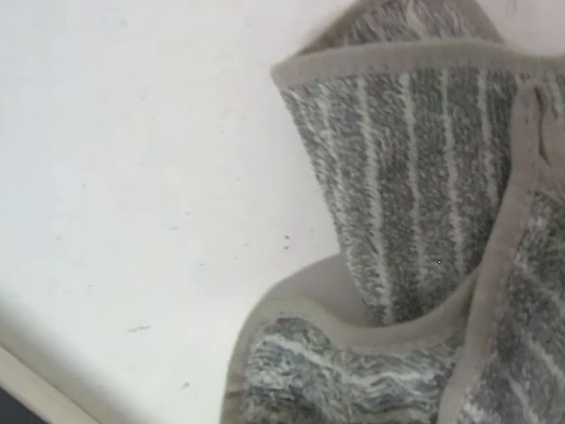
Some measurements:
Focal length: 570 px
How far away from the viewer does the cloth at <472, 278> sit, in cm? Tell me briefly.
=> The z-distance from the camera to the cloth at <472, 278> is 14.4 cm.
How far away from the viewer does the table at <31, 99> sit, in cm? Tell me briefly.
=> The z-distance from the camera to the table at <31, 99> is 25.8 cm.
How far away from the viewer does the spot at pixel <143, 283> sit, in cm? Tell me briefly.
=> The z-distance from the camera to the spot at pixel <143, 283> is 22.4 cm.
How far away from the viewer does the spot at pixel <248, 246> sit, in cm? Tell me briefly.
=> The z-distance from the camera to the spot at pixel <248, 246> is 20.8 cm.
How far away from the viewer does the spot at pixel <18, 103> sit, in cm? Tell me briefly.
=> The z-distance from the camera to the spot at pixel <18, 103> is 26.1 cm.
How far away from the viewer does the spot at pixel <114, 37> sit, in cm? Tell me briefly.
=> The z-distance from the camera to the spot at pixel <114, 37> is 24.5 cm.
